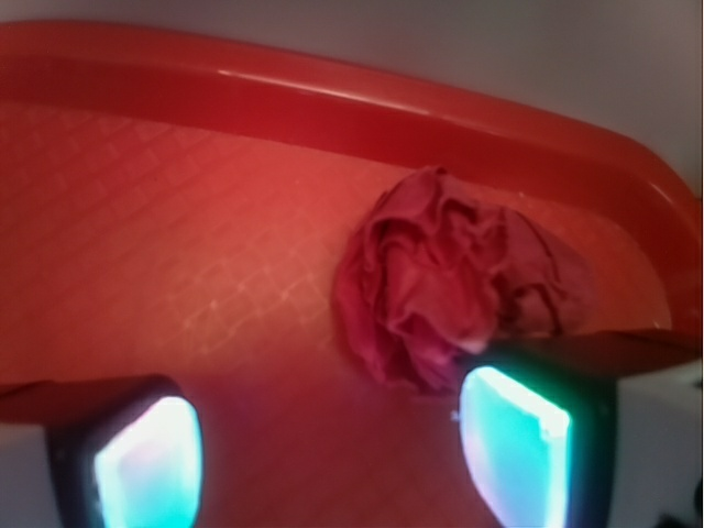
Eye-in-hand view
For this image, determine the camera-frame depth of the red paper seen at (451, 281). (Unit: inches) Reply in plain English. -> The distance from the camera to the red paper seen at (451, 281) is 2.4 inches.
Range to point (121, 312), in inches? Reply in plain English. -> In this image, the depth of point (121, 312) is roughly 3.5 inches.
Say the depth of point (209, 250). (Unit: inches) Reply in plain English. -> The depth at point (209, 250) is 3.7 inches.
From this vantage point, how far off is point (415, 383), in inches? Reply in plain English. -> Point (415, 383) appears at a camera distance of 3.1 inches.
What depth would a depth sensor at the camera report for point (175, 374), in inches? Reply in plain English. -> Relative to the camera, point (175, 374) sits at a depth of 3.5 inches.
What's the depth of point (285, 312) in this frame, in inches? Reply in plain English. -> Point (285, 312) appears at a camera distance of 3.7 inches.
